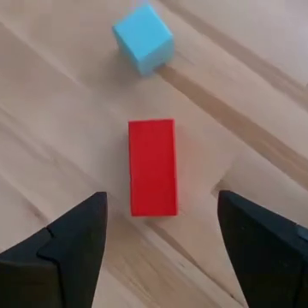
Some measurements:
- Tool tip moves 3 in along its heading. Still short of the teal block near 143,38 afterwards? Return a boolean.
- true
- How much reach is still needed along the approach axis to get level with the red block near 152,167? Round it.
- Something like 6 cm.
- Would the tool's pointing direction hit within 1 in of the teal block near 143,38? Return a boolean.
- false
